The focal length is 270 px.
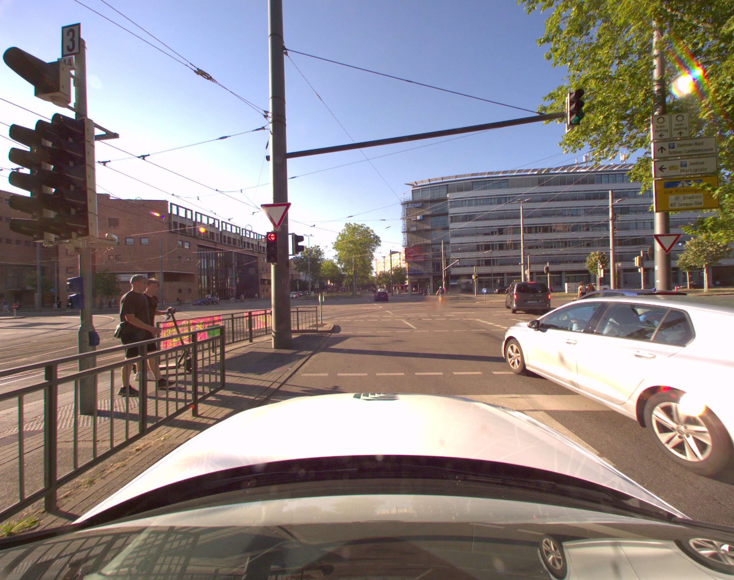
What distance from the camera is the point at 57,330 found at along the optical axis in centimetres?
1449

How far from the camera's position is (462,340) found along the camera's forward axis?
8143mm

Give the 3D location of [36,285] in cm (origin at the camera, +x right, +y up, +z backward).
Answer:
(-5546, 42, -4540)

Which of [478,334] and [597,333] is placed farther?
[478,334]

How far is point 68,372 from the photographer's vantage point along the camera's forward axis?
594cm

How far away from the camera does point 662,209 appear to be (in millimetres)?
10068

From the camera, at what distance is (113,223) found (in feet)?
170

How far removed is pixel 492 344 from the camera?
7.48 metres

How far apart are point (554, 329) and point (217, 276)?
72.2m

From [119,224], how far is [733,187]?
74.4 meters

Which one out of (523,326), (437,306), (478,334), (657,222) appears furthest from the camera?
(657,222)

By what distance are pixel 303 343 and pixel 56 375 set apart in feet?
16.8

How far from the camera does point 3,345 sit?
9896 mm

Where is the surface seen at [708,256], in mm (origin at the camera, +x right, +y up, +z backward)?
(32339, 3006, -26404)

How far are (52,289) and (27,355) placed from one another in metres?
56.6

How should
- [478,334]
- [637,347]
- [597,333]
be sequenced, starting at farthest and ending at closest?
1. [478,334]
2. [597,333]
3. [637,347]

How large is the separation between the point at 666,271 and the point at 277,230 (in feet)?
249

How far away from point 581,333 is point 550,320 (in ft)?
2.14

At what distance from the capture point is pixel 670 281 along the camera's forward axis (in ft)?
190

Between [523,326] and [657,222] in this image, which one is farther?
[657,222]

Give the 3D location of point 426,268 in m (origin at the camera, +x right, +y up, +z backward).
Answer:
(12.51, 4.45, -62.98)

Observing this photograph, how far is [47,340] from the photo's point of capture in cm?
1080
